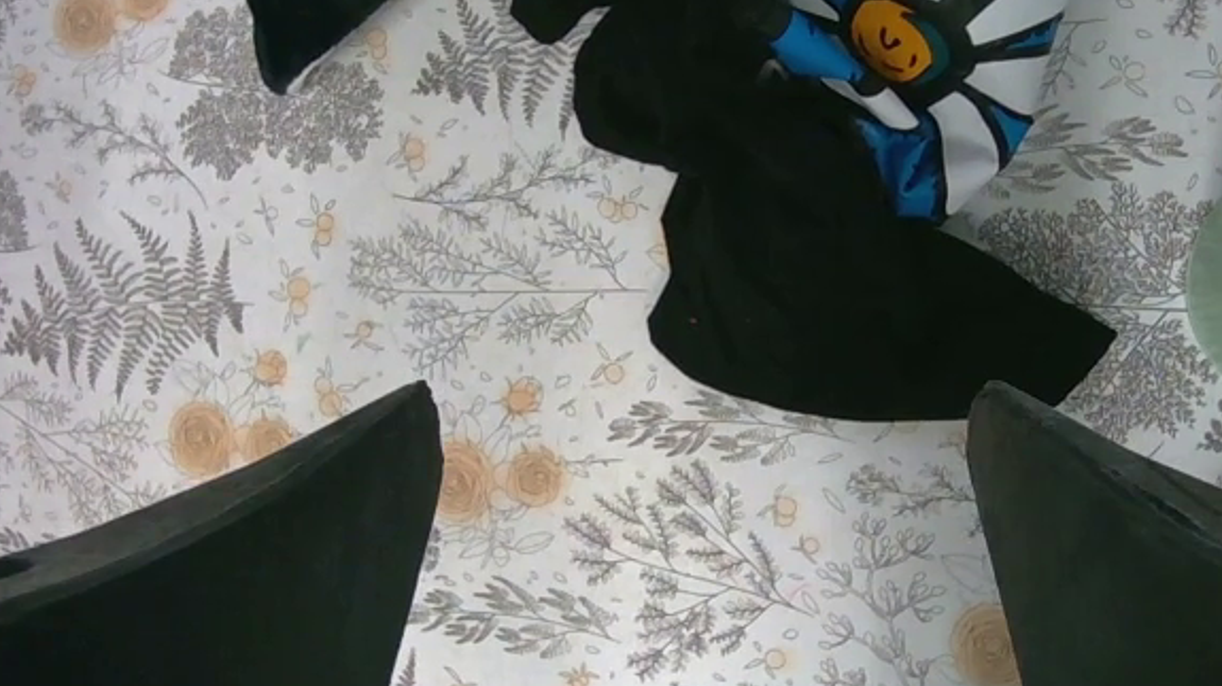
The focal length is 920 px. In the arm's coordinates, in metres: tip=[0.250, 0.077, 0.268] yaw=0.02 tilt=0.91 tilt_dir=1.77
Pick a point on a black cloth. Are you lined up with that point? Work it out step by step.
Black cloth: at (798, 277)
Where the gripper would land if lowered vertically: (839, 339)
Offset right in the image ≈ -0.015 m
Offset up in the image ≈ 0.025 m
Image right, in the arm's axes = (cos(yaw), sin(yaw)) = (cos(0.02), sin(0.02)) = (1.000, 0.020)
Image up, in the arm's axes = (-sin(yaw), cos(yaw)) = (-0.020, 1.000)
Move = offset right · image right + offset up · image up = -0.015 · (1.000, 0.020) + 0.025 · (-0.020, 1.000) = (-0.015, 0.025) m
Target = tip + move = (0.250, 0.077) + (-0.015, 0.025) = (0.235, 0.102) m
Distance to move = √((-0.015)² + 0.025²) = 0.029 m
Lined up (within 0.02 m)? 0.029 ≥ 0.02, so no
